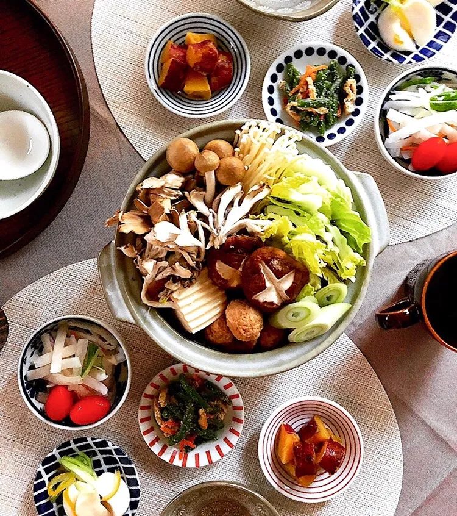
Looking at this photo, what's the depth of the spot at pixel (x=318, y=443)? I need it in centimetres. Format: JSON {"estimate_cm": 79.1}
Distance of the cooked greens with carrot located at (x=190, y=412) from the lens? I need it in centimetres. Format: JSON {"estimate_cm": 78.7}
the depth at the red striped plate located at (x=204, y=449)? I need it in centimetres. Format: JSON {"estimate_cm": 80.1}
How far does the camera sit from the spot at pixel (x=404, y=285)? I need it in centimetres. Format: JSON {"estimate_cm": 82.8}
What is the distance between the camera and the polka dot bowl located at (x=301, y=63)? I need it in centimetres. Format: JSON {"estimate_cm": 80.6}
If you stretched a string from the blue and white striped bowl located at (x=223, y=42) straight to the cooked greens with carrot located at (x=190, y=412), how long would it be? I need it in centimetres. Format: JSON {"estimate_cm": 33.9}
Measure the straight-line distance from the red striped plate located at (x=204, y=449) to the polka dot bowl located at (x=301, y=63). I need it in centimetres. Format: JSON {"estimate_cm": 36.7}
